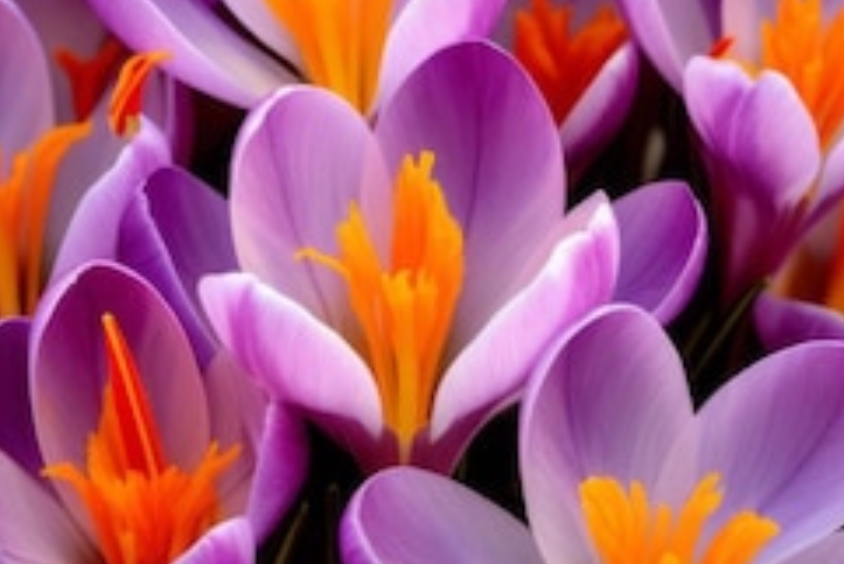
The flower center at (404, 292) has a depth from the camera of 45.2 centimeters.
In this image, the depth of the spot at pixel (810, 387) is roughly 46.3 centimeters.
The vector from the spot at pixel (817, 404) to the flower center at (404, 292) has a length of 5.0 centimeters.
